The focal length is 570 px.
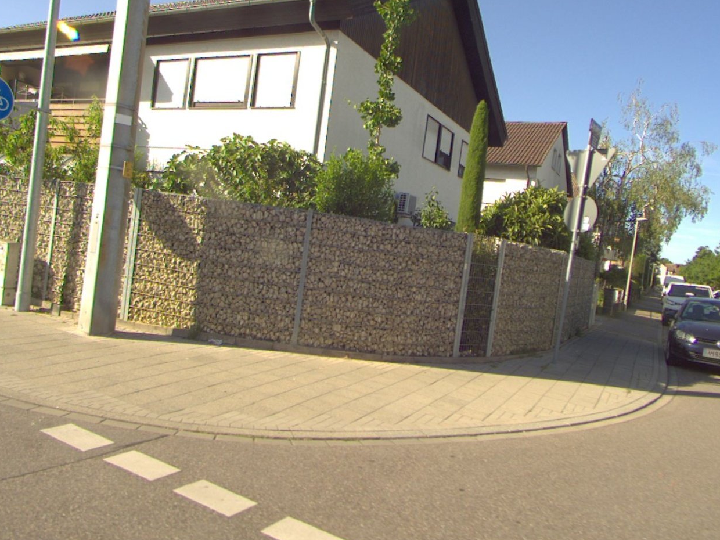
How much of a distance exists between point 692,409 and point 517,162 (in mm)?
23667

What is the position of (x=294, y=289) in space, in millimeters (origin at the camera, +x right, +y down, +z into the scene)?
(-907, 256, 7782)

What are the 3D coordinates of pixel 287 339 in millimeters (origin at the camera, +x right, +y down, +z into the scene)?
(-996, 909, 7820)

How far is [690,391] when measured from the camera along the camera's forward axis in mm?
9510

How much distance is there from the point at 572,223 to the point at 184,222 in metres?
6.24

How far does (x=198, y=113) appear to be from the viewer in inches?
548

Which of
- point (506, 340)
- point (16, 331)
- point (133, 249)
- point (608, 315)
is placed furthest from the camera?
point (608, 315)

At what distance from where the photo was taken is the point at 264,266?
7779 mm

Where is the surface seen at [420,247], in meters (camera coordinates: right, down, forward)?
(0.85, -0.31, 8.14)

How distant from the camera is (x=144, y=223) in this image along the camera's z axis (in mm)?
7989

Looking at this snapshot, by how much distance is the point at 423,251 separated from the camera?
815 centimetres

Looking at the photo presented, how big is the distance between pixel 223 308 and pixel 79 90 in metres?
14.0

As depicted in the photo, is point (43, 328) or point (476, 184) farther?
point (476, 184)

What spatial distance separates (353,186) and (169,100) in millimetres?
8452

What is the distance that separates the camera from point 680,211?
111 ft

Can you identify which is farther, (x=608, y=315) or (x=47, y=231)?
(x=608, y=315)

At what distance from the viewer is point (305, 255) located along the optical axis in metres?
7.73

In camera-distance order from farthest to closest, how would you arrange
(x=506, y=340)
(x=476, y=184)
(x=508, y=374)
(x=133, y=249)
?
(x=476, y=184) > (x=506, y=340) > (x=508, y=374) > (x=133, y=249)

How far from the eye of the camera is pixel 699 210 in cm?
3364

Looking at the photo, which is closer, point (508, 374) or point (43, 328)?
point (43, 328)

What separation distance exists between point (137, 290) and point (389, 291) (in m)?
3.59

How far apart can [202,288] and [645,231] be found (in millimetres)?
30934

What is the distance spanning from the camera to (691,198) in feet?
102
